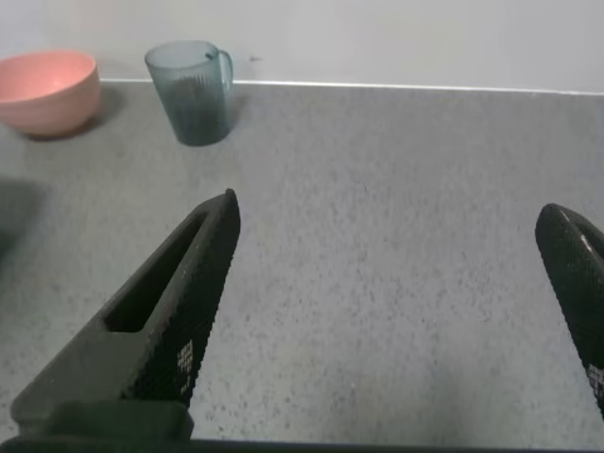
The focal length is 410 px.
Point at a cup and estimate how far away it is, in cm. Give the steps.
Location: (206, 71)
Endpoints: (180, 42), (220, 140)
Apparent size = sqrt((220 - 180)**2 + (140 - 42)**2) = 106 px
Actual size ~ 12.9 cm
Distance from the camera = focal length * actual size / apparent size = 410 * 12.9 / 106 = 49.9 cm
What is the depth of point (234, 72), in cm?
65.9
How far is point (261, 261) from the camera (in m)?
0.402
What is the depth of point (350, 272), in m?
0.394
